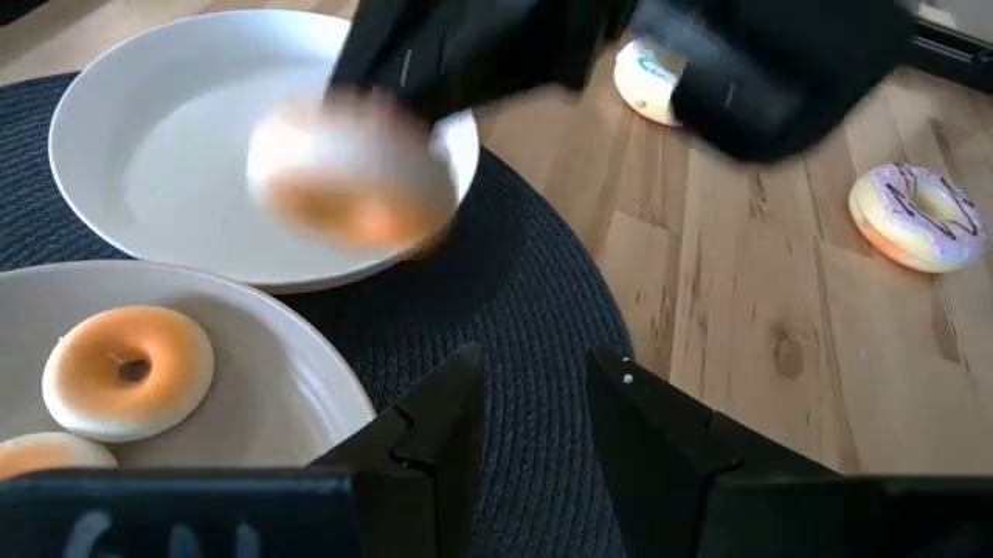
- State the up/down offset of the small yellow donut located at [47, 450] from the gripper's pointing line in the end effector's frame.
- down by 4.5 centimeters
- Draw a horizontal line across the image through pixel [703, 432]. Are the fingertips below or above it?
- above
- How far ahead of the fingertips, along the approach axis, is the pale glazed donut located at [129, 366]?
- 5.7 centimeters
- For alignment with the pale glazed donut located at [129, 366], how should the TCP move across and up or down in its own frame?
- left by 14.0 centimeters, down by 3.1 centimeters
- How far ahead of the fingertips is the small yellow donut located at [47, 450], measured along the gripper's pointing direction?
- 3.0 centimeters
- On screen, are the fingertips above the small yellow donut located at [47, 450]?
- yes
